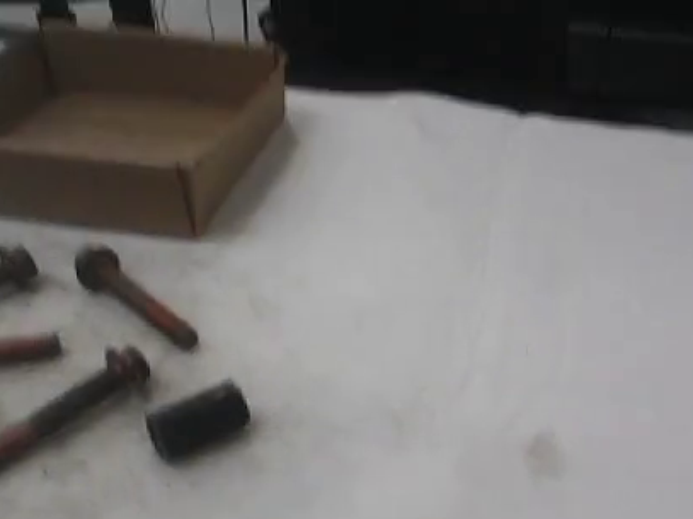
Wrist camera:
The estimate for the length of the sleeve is 3.9 centimeters.
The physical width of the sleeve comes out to 2.3 centimeters.
